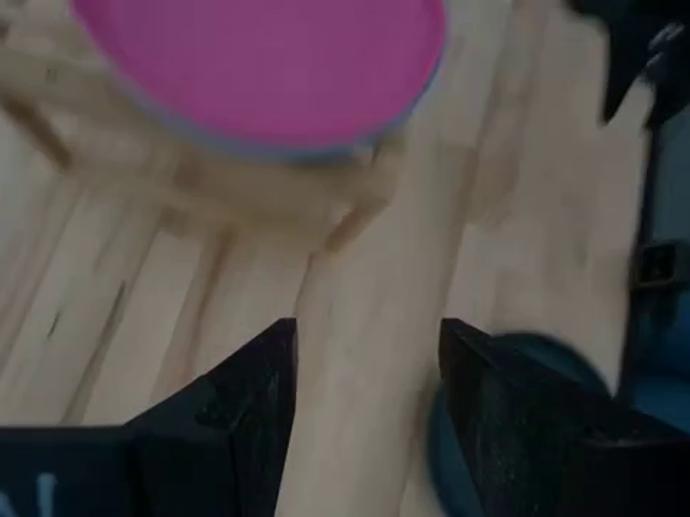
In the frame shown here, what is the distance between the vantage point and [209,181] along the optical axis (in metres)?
0.416

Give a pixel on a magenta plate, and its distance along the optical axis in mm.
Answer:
(259, 65), 237 mm

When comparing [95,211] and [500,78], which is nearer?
[95,211]

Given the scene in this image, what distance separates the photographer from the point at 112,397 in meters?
0.362

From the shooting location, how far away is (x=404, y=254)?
1.468 feet

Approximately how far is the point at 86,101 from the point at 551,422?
0.268 m

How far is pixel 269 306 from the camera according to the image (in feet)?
1.333

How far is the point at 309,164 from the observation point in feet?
0.873

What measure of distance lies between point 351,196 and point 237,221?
174 mm

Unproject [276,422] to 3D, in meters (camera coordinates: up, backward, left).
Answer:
(-0.029, -0.082, 0.012)

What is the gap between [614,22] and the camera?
0.327 metres

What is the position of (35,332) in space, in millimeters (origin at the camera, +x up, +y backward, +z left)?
(-58, -358, 245)

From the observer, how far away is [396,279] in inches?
17.34

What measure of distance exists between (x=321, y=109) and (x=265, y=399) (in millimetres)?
190

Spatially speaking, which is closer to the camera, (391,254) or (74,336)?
(74,336)

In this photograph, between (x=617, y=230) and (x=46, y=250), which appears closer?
(x=46, y=250)

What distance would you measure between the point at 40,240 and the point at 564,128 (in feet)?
1.751

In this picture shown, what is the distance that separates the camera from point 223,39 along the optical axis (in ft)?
0.776
